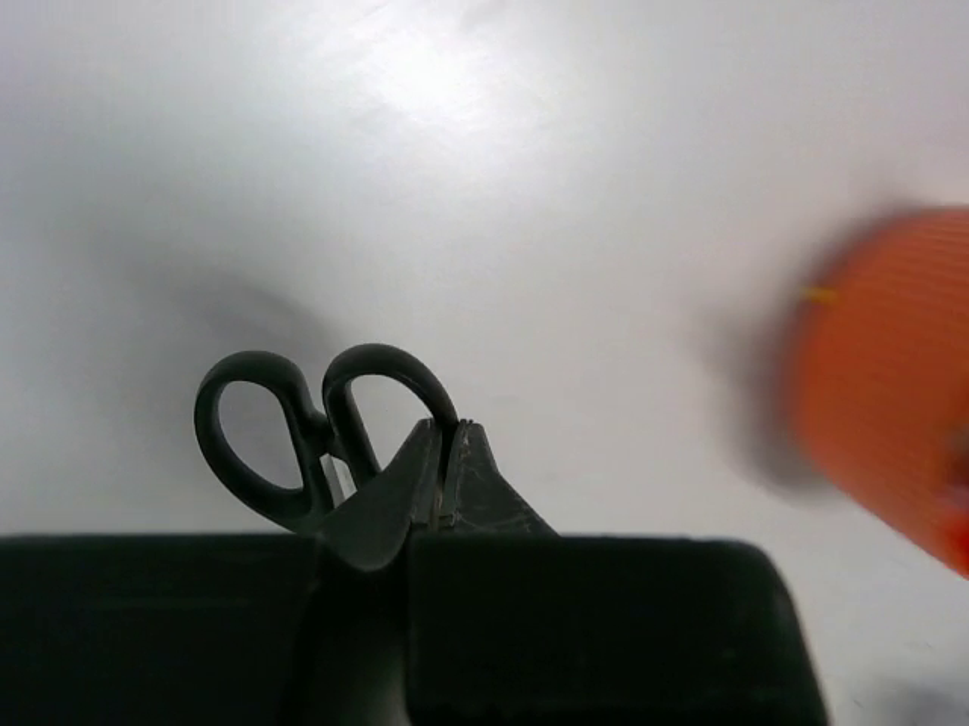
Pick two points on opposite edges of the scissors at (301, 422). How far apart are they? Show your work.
Physical size ≈ 7.4 cm
Edges: (221, 480), (404, 350)
Apparent size = √((404 − 221)² + (480 − 350)²) = 224 px
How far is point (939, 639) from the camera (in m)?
0.428
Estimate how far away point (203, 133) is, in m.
0.197
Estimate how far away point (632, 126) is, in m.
0.235
